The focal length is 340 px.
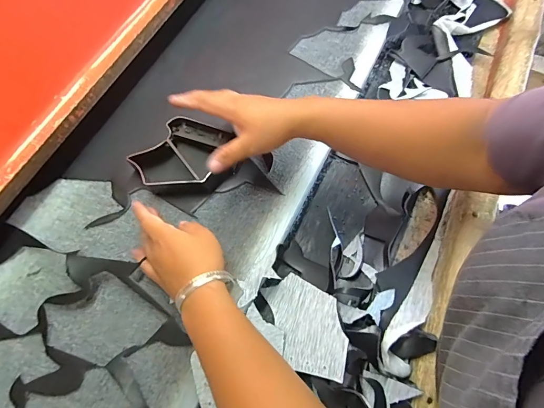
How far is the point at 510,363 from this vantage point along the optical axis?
183mm

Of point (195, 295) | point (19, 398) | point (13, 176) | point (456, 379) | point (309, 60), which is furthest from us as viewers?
point (309, 60)

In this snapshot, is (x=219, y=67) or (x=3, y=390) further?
(x=219, y=67)

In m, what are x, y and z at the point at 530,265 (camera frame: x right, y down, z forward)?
(0.169, 0.040, 0.224)

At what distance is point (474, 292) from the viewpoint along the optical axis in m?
0.26

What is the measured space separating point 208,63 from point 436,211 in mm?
438

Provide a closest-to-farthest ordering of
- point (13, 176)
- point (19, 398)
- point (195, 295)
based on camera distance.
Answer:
point (195, 295) → point (19, 398) → point (13, 176)

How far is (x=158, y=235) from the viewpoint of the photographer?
37.6 centimetres

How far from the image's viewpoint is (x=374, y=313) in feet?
1.29

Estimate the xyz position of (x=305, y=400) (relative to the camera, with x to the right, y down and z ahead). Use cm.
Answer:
(2.8, 16.8, 29.3)

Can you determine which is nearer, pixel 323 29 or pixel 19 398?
pixel 19 398

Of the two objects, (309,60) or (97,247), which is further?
(309,60)

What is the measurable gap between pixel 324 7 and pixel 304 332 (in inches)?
21.95

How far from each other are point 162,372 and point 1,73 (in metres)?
0.38

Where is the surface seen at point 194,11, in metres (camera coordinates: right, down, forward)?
(-0.143, -0.354, 0.633)

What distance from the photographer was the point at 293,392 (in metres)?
0.29

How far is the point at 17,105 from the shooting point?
412mm

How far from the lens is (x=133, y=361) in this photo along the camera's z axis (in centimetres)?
39.5

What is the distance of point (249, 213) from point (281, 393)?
0.23 m

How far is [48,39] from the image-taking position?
1.359 ft

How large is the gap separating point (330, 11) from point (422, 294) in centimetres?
50.4

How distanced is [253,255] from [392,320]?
18.2 cm

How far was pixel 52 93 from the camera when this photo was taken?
448mm
